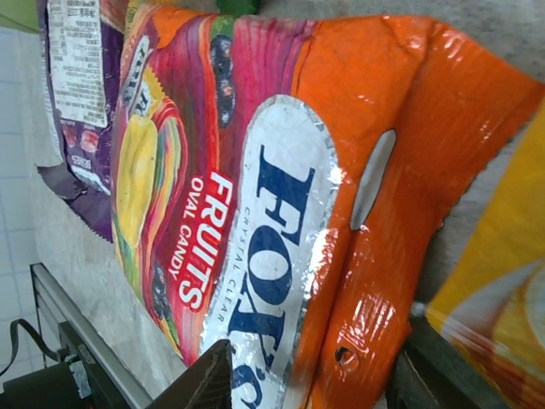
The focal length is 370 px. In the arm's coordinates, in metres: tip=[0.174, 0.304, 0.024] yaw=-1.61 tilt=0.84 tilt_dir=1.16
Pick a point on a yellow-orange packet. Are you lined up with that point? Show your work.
Yellow-orange packet: at (534, 281)
Going straight down, the gripper lands at: (311, 359)
Offset right in the picture ≈ 0.048 m
Offset up in the picture ≈ 0.034 m
Picture right, in the arm's axes = (cos(yaw), sin(yaw)) = (cos(-1.61), sin(-1.61)) = (-0.039, -0.999)
Picture up, in the arm's axes = (-sin(yaw), cos(yaw)) = (0.999, -0.039)
Move = offset right · picture right + offset up · picture up = 0.048 · (-0.039, -0.999) + 0.034 · (0.999, -0.039) = (0.032, -0.049) m
New position = tip + move = (0.174, 0.304) + (0.032, -0.049) = (0.206, 0.255) m
Length of the move = √(0.032² + (-0.049)²) = 0.059 m
Lined up (within 0.02 m)? 0.059 ≥ 0.02, so no
